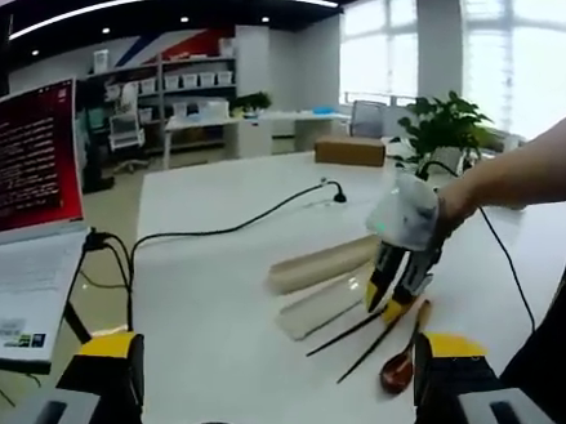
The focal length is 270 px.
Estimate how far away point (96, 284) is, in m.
1.56
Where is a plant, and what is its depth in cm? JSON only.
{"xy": [449, 123], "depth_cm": 97.0}
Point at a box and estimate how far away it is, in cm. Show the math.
Location: (341, 151)
Endpoints: (314, 149), (384, 153)
Size in pixels = sqrt((384 - 314)**2 + (153 - 149)**2) = 70 px
Actual size ~ 30.1 cm
Distance = focal length * actual size / size in pixels = 270 * 30.1 / 70 = 116.1 cm
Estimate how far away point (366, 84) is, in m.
3.67
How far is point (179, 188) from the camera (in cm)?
86.4
